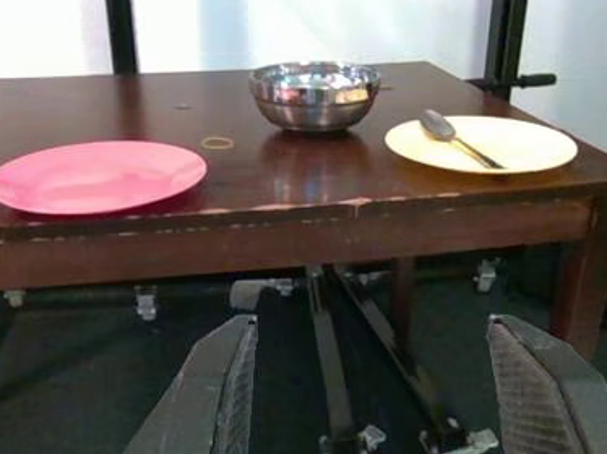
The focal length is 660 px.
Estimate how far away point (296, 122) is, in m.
0.77
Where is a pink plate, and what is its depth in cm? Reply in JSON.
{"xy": [103, 177], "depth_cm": 64.9}
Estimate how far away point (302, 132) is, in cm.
77.9
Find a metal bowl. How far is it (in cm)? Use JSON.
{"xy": [302, 96], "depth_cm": 75.0}
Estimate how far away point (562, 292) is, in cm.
72.2
